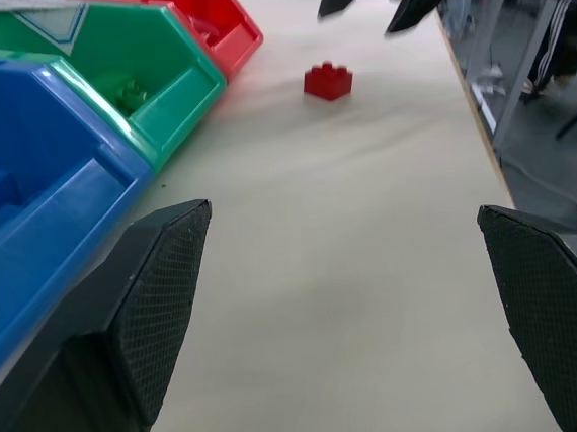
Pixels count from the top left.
A ruler laid along the red block seen at (327,82) would read about 4.1 cm.
The real width of the red block seen at (327,82) is roughly 2.7 cm.
